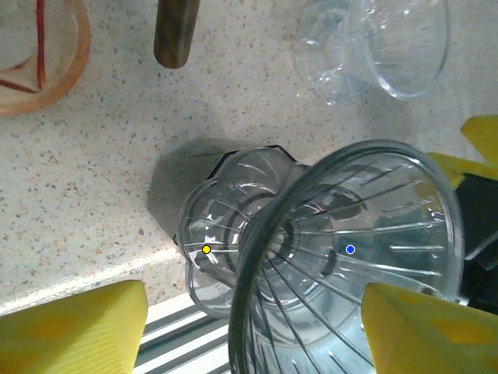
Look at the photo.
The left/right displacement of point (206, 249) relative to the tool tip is 2 centimetres left.
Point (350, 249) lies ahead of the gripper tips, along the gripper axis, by 5 centimetres.
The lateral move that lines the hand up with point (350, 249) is 5 centimetres right.
